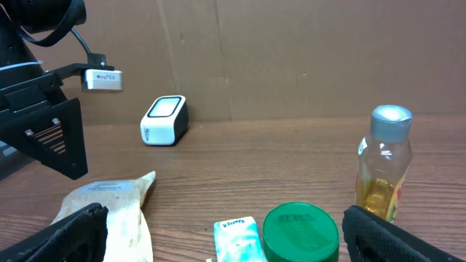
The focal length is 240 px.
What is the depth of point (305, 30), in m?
0.520
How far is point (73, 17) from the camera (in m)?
0.266
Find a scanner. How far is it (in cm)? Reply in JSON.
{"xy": [164, 120], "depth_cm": 54.6}
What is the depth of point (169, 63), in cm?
62.8
